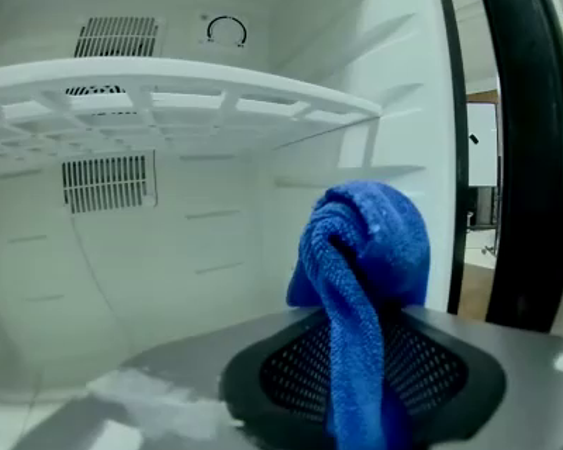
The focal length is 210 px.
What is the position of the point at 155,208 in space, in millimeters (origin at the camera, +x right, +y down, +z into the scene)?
(-131, -14, 220)

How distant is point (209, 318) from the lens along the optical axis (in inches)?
10.08

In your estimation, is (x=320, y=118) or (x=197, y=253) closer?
(x=320, y=118)

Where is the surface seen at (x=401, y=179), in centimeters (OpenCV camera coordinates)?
(5.6, -2.1, 8.8)

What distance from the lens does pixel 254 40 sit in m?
0.208

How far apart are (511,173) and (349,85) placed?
0.101 m

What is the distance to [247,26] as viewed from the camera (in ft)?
0.659

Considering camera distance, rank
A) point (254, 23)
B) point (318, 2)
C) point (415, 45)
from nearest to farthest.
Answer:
point (415, 45), point (318, 2), point (254, 23)

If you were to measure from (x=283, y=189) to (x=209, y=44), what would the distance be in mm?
186

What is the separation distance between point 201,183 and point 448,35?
241 mm

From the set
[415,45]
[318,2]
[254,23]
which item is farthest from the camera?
[254,23]

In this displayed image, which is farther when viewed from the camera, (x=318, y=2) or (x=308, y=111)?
(x=318, y=2)

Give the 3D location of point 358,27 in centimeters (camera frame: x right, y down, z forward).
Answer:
(3.7, -11.8, 8.9)

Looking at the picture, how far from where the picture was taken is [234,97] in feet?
0.306

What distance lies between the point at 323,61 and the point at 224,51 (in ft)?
0.483

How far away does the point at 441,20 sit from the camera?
5.2 cm

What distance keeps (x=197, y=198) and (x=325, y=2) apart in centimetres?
21.8

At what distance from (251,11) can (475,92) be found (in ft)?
13.264

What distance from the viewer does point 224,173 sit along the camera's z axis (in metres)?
0.238

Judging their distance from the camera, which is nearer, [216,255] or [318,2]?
[318,2]

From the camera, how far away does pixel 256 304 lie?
275 mm

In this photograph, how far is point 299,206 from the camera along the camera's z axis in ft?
0.602

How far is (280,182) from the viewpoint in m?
0.208
